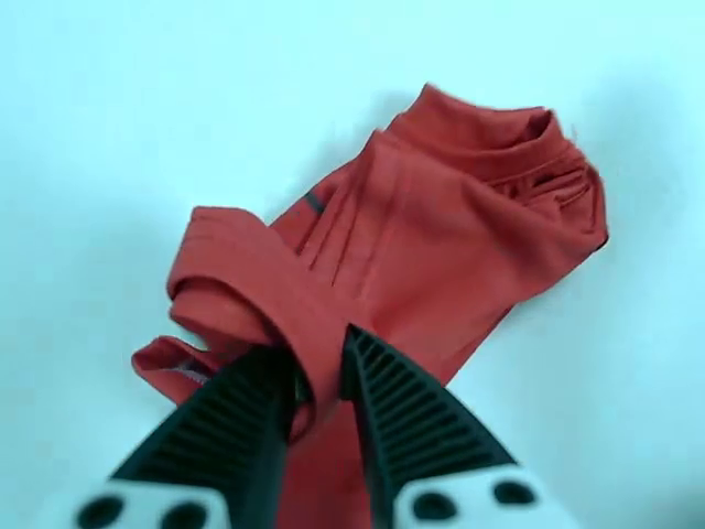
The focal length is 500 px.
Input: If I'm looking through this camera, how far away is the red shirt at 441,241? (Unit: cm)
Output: 19.3 centimeters.
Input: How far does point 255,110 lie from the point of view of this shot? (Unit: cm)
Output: 23.5 centimeters.
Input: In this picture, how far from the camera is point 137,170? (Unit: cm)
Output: 24.3 centimeters.
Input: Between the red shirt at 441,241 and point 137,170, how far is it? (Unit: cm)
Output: 15.3 centimeters.
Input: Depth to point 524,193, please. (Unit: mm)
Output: 201 millimeters.
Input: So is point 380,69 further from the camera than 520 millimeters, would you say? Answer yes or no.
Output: No.
